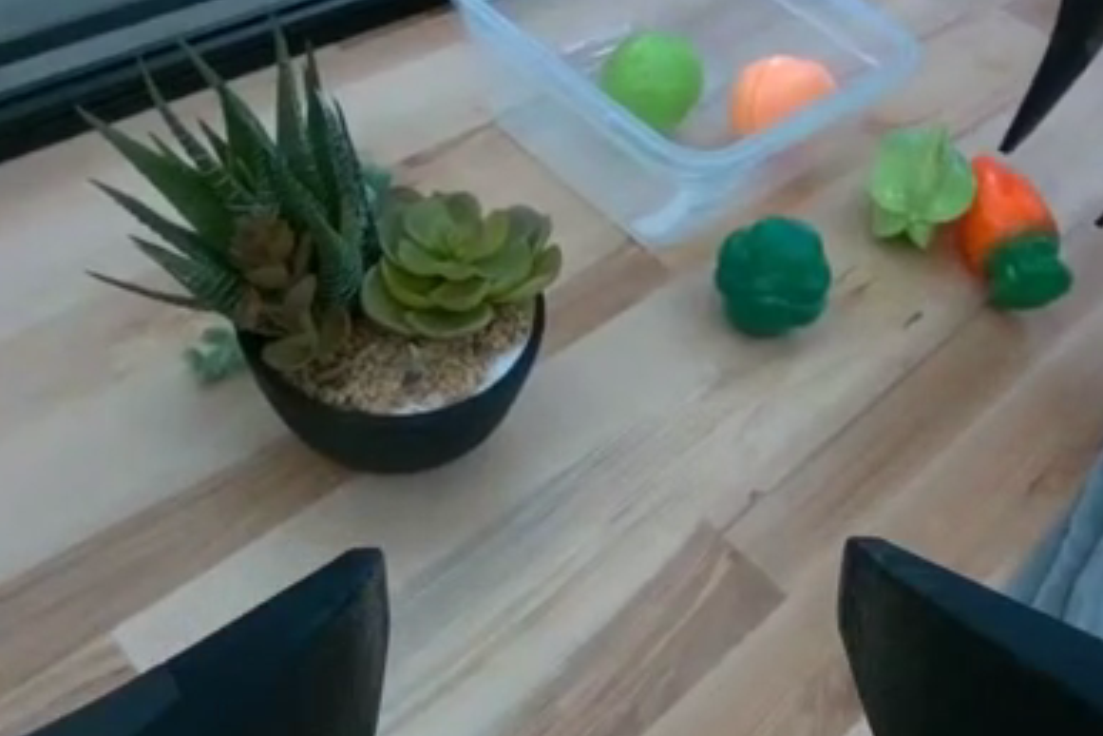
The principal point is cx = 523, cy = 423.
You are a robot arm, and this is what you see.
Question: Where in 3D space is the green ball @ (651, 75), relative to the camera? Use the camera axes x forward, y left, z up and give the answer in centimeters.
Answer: 43.5, -6.0, 16.4

